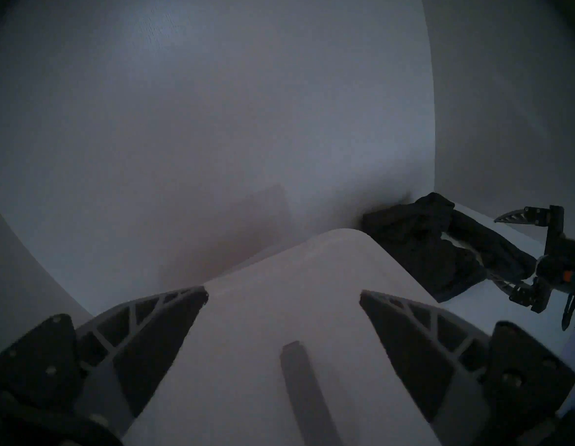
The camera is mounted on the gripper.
Let me know the depth of the spot at pixel (83, 158). Round it. Don't use digits. -> Thirty-three centimetres.
If I'm looking through this camera, how far away is the spot at pixel (227, 155)? Round it. Don't use digits. -> Forty-three centimetres.
Find the depth of the spot at pixel (457, 346). Round it. Don't use digits. -> Seven centimetres.
Camera distance of the spot at pixel (356, 254)? Round it. Don't use digits. -> Thirty-one centimetres.
closer one? the spot at pixel (498, 177) / the spot at pixel (189, 373) -> The spot at pixel (189, 373).
What's the distance from my viewpoint to the spot at pixel (311, 219)? Round it. Don't use digits. -> Fifty-eight centimetres.
Between the spot at pixel (227, 155) and the spot at pixel (83, 158), what's the distance? Round it. Don't use digits. -> Twenty-four centimetres.
